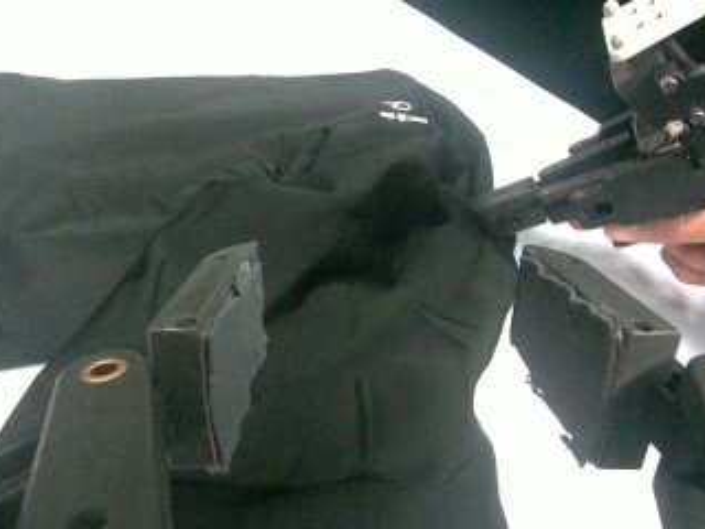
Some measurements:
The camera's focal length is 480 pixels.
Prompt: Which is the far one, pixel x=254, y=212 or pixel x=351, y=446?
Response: pixel x=254, y=212

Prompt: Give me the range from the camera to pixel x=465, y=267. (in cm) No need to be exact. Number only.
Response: 27

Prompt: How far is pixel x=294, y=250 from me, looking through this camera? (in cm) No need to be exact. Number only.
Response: 25

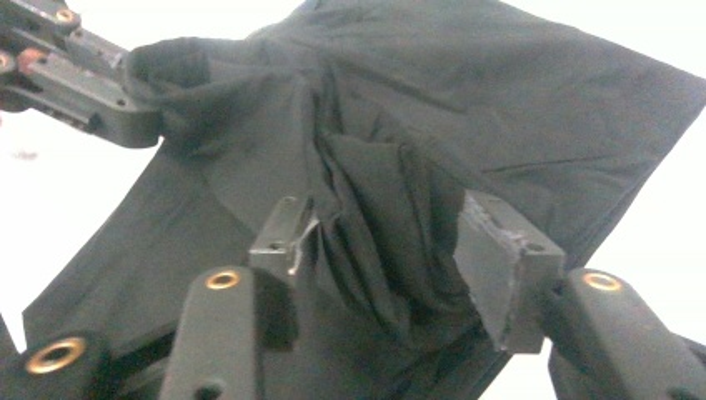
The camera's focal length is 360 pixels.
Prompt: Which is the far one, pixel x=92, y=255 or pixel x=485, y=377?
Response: pixel x=92, y=255

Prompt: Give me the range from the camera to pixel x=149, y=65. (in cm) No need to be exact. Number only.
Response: 14

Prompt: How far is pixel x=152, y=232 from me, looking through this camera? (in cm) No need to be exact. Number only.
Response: 17

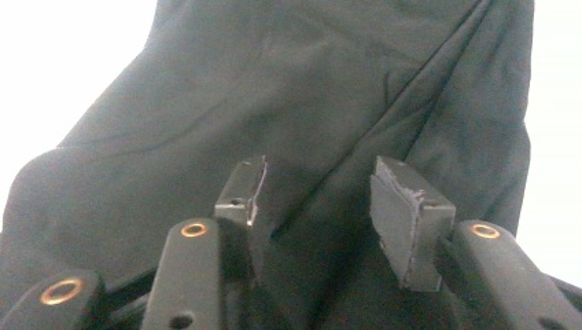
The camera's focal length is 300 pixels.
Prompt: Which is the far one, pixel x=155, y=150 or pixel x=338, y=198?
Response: pixel x=155, y=150

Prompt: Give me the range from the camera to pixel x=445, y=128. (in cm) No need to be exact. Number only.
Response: 11

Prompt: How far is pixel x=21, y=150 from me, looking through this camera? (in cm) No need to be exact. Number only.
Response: 16

